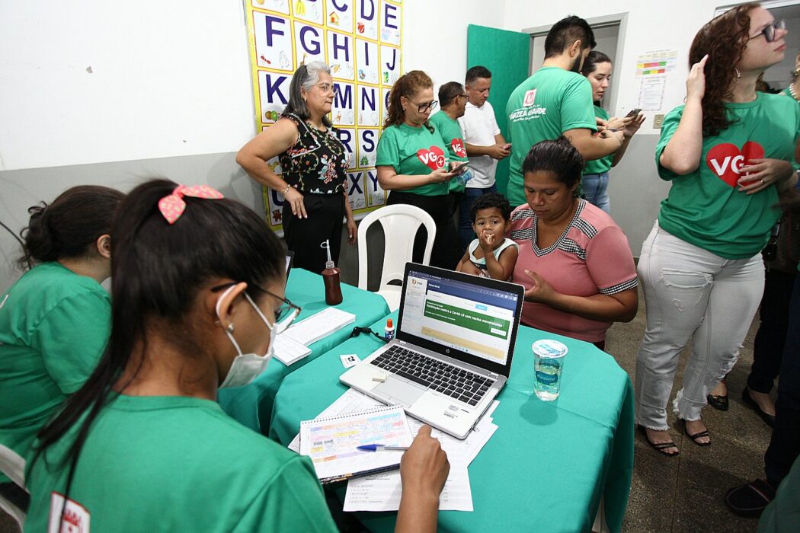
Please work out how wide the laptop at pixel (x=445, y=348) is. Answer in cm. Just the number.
35
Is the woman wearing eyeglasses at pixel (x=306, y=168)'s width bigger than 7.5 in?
yes
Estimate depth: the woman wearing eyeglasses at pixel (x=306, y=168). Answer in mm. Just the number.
2024
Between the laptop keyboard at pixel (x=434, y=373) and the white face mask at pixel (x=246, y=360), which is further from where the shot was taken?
laptop keyboard
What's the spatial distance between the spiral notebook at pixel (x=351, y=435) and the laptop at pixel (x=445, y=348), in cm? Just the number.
33
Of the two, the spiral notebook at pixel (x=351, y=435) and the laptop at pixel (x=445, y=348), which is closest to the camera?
spiral notebook
